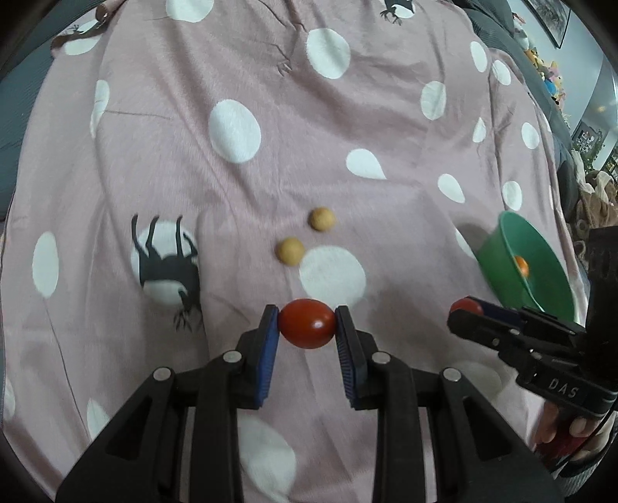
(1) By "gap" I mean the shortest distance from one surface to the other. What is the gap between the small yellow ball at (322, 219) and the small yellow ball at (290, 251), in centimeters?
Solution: 4cm
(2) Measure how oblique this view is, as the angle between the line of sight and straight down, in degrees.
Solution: 39 degrees
